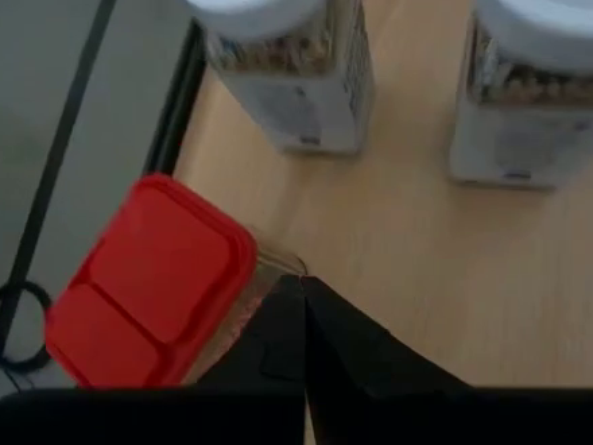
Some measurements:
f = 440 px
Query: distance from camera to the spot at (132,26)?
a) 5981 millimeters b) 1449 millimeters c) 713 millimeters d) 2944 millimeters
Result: b
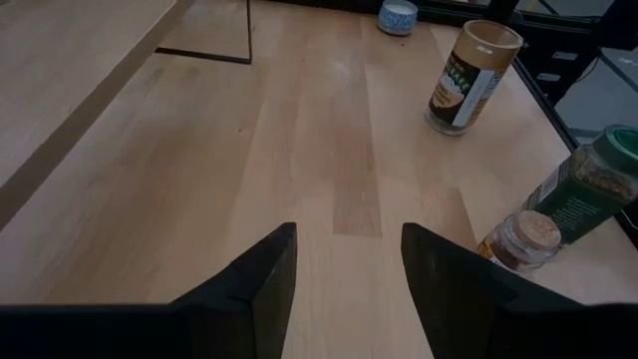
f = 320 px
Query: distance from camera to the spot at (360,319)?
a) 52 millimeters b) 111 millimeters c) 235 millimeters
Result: c
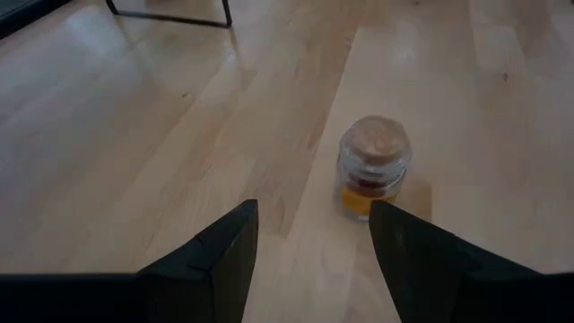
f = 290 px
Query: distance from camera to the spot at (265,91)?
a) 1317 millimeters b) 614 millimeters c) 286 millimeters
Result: c
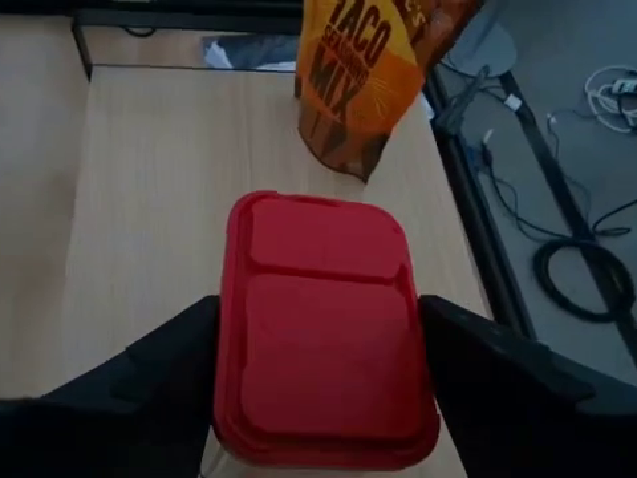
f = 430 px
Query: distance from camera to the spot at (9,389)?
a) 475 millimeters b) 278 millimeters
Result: b
